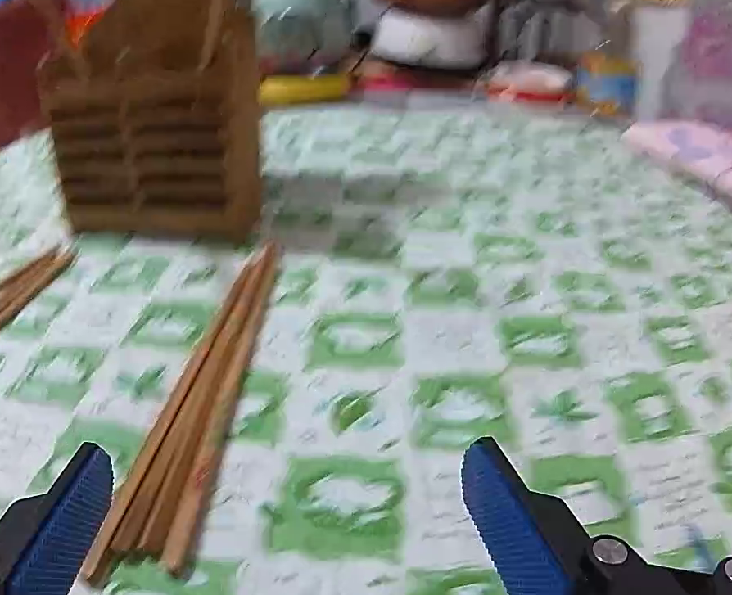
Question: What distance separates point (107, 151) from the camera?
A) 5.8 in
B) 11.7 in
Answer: B) 11.7 in

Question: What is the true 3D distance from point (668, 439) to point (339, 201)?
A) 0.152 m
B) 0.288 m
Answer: B) 0.288 m

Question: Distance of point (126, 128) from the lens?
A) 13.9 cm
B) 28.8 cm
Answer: B) 28.8 cm

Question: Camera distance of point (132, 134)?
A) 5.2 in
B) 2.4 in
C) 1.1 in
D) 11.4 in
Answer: D) 11.4 in

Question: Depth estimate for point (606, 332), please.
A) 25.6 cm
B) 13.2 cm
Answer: A) 25.6 cm

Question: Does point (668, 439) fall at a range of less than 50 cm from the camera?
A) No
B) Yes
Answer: B) Yes

